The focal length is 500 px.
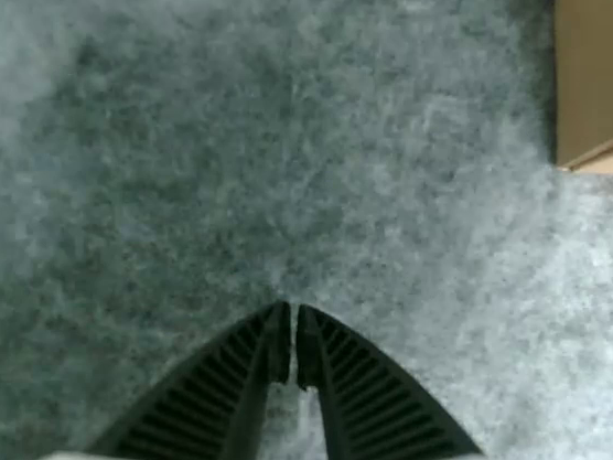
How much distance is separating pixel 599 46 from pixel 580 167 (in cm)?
3.1

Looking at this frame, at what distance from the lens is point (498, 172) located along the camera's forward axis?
0.451 feet

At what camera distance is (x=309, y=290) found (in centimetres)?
13.3

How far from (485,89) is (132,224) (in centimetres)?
10.5

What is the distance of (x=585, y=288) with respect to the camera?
0.134m

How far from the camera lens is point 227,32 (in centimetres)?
14.2

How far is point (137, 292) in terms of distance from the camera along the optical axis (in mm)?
133

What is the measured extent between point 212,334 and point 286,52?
81mm

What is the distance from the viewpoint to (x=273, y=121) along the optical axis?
139 mm

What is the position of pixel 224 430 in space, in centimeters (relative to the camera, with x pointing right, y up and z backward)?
(-1.4, -3.5, -8.7)

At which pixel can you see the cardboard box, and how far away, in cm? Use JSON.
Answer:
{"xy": [610, 61], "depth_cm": 11.4}

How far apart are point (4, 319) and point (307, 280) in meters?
0.078

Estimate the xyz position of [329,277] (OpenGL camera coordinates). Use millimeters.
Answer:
(6, -13, -134)

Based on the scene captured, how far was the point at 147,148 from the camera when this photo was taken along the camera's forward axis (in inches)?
5.42

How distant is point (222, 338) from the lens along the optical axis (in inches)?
4.25
